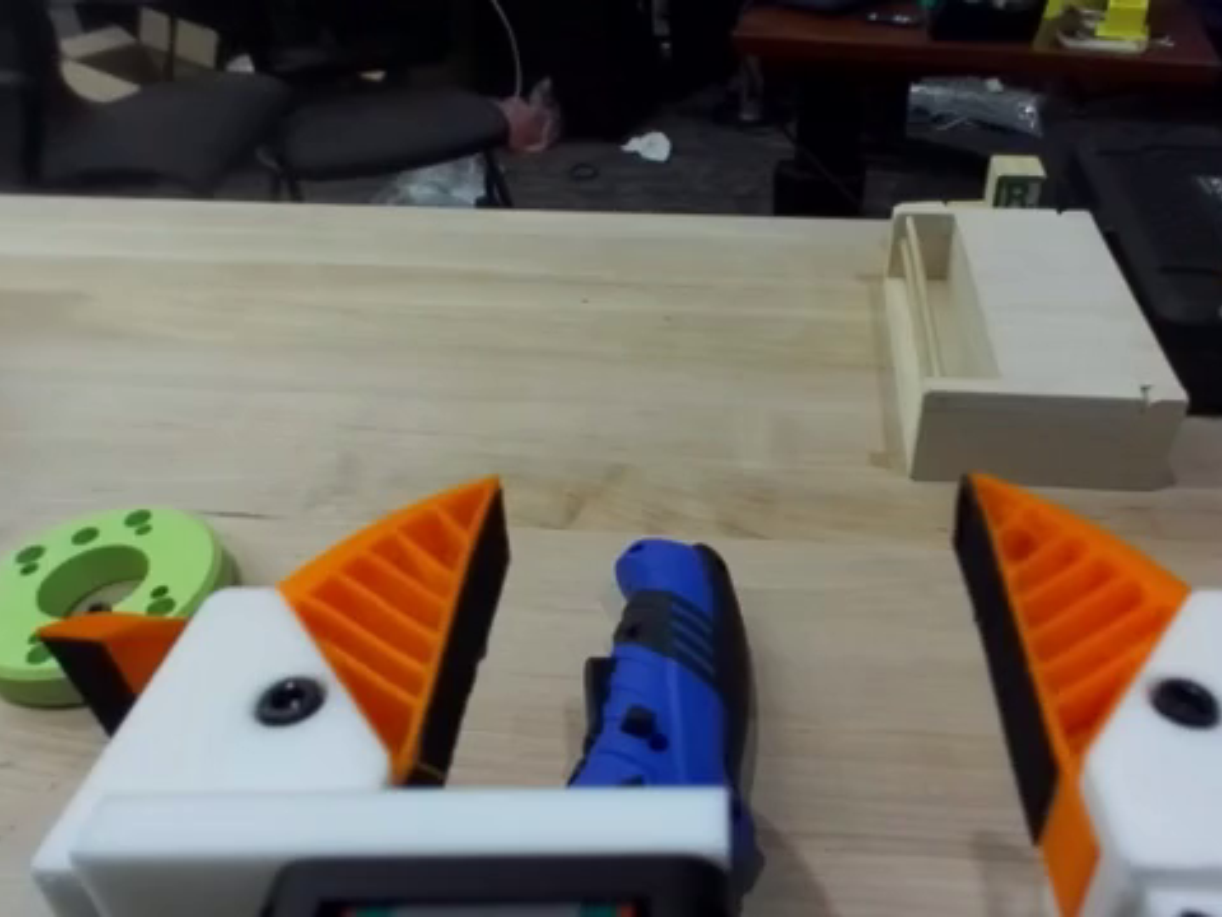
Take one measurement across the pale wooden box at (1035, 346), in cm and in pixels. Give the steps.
Real size ≈ 13.9 cm
Opposite edges: (889, 340), (1161, 352)
Apparent size = √((1161 - 889)² + (352 - 340)²) = 272 px
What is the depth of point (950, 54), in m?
1.303
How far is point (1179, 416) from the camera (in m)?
0.400
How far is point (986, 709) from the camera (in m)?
0.334
